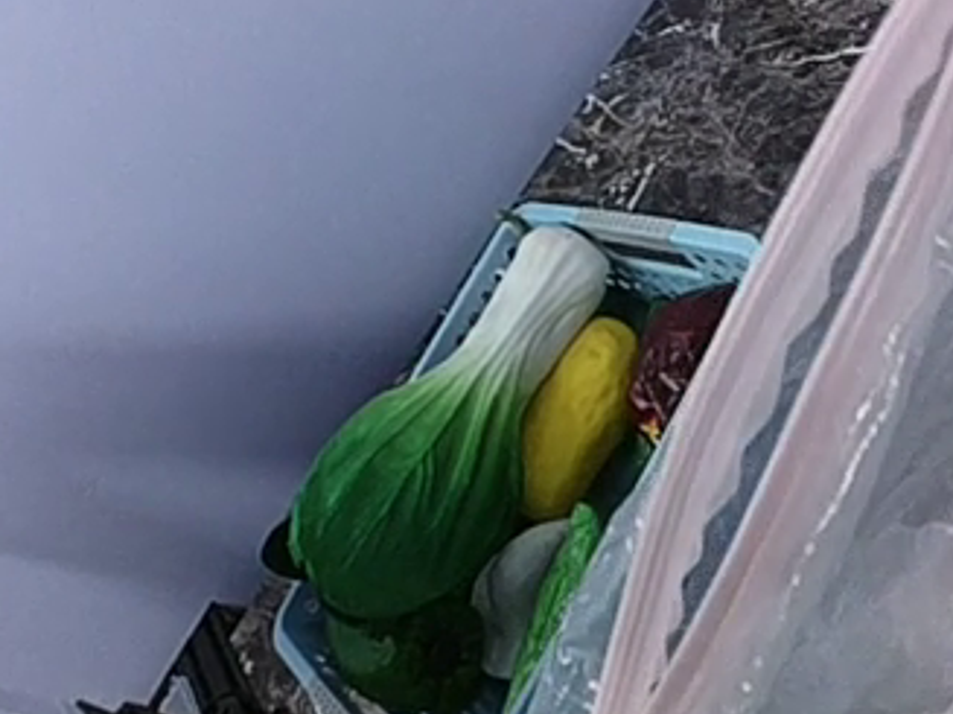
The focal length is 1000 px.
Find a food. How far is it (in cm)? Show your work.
Pixel: (578, 412)
Edge pixels: (522, 502), (633, 335)
Size in pixels = √((633 - 522)² + (502 - 335)²) = 201 px
Real size ≈ 10.6 cm
Depth = focal length × real size / size in pixels = 1000 × 10.6 / 201 = 52.7 cm
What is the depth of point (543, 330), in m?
0.516
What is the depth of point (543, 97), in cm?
81.3
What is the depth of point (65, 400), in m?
0.658
